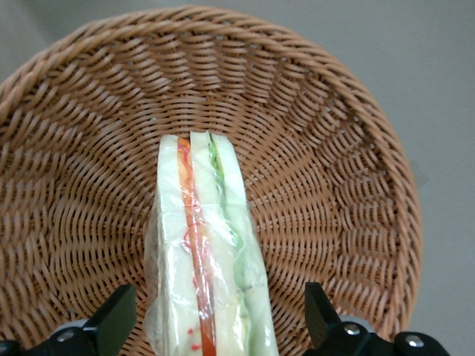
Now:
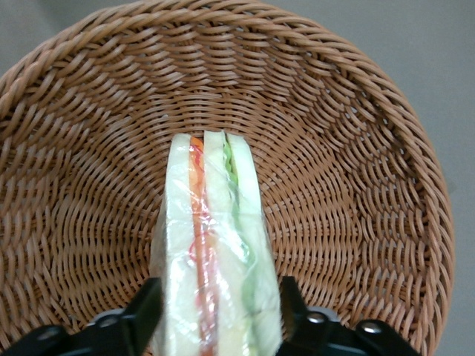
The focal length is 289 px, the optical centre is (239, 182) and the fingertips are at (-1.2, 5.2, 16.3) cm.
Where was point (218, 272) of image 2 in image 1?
[211, 256]
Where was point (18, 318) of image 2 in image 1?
[19, 311]
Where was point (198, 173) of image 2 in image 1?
[187, 170]
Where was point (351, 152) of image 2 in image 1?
[328, 148]
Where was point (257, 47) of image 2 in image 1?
[236, 53]
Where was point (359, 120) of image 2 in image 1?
[333, 118]
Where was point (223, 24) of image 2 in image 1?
[204, 33]
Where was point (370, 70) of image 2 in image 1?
[340, 72]
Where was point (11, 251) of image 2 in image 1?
[11, 249]
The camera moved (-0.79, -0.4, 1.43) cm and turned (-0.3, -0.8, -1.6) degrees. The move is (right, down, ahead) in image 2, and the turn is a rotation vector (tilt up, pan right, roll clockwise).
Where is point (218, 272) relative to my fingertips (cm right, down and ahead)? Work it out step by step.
In image 1: (211, 256)
Lens distortion: small
Without the rotation = (211, 256) rotated by (0.3, 0.8, 1.6) degrees = (213, 254)
Shift in y = 254 - 272 = -18 px
Pixels from centre = 254 - 182 = 72 px
Depth = (focal length · move down - pixels from centre · move ahead) / shift = (289 · (-0.4) - 72 · 1.43) / (-18) = (-115.6 - 102.96) / (-18) = -218.56 / (-18) = 12.1 cm
Right of the camera = (x - centre x) · depth / focal length = (218 - 239) · 12.1 / 289 = -0.9 cm
Down from the camera = (y - centre y) · depth / focal length = (272 - 182) · 12.1 / 289 = 3.8 cm
From the fingertips = (right, down, depth) - fingertips = (-0.9, 3.8, 12.1) - (-1.2, 5.2, 16.3) = (0.3, -1.4, -4.2) cm
If I closed now, would that point be between the fingertips? no
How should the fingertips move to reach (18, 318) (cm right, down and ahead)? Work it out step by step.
In image 1: (19, 311)
Lens distortion: small
Without the rotation = (19, 311) rotated by (0.3, 0.8, 1.6) degrees = (22, 302)
Shift in y = 302 - 318 = -16 px
Pixels from centre = 302 - 182 = 120 px
Depth = (focal length · move down - pixels from centre · move ahead) / shift = (289 · (-0.4) - 120 · 1.43) / (-16) = (-115.6 - 171.6) / (-16) = -287.2 / (-16) = 17.9 cm
Right of the camera = (x - centre x) · depth / focal length = (18 - 239) · 17.9 / 289 = -13.7 cm
Down from the camera = (y - centre y) · depth / focal length = (318 - 182) · 17.9 / 289 = 8.4 cm
From the fingertips = (right, down, depth) - fingertips = (-13.7, 8.4, 17.9) - (-1.2, 5.2, 16.3) = (-12.5, 3.2, 1.6) cm
If I closed now, would that point be between the fingertips? no
